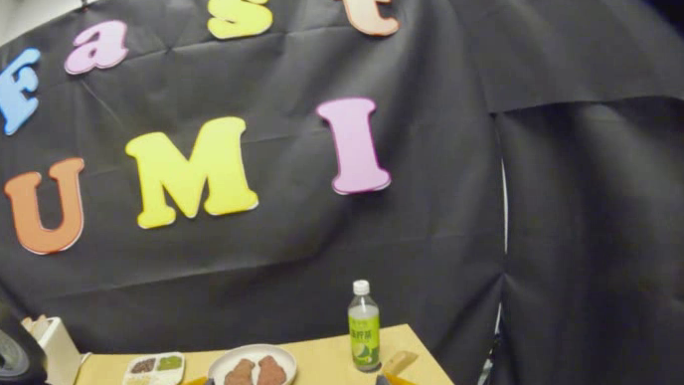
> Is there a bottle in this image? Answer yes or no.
yes
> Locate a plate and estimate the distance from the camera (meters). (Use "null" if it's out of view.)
(252, 373), 0.561 meters
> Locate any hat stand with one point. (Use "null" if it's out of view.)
null
